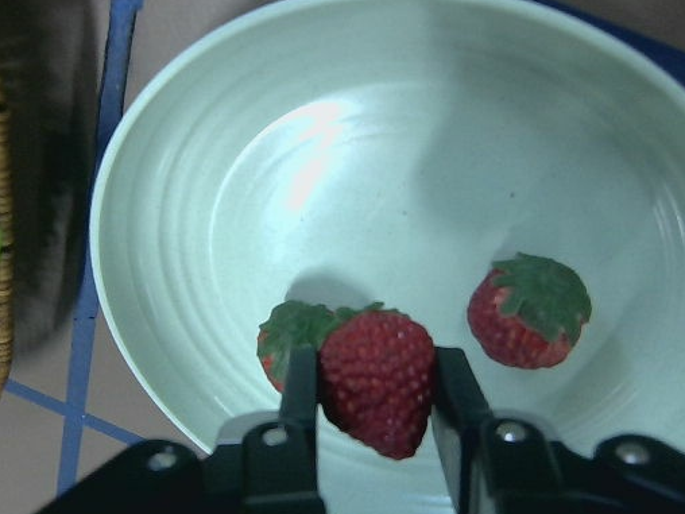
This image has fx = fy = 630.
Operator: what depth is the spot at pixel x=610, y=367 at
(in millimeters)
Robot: It's roughly 199 millimeters from the lens.
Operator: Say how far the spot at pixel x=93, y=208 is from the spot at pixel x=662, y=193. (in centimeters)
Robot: ~15.7 centimeters
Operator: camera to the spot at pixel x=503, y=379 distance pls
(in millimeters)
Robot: Roughly 214 millimeters from the viewpoint.
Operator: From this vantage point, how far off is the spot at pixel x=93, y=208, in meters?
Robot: The camera is 0.186 meters from the spot at pixel x=93, y=208.
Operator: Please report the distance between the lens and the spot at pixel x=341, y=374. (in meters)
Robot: Looks like 0.143 meters.
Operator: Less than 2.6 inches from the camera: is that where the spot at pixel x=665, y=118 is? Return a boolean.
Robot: False
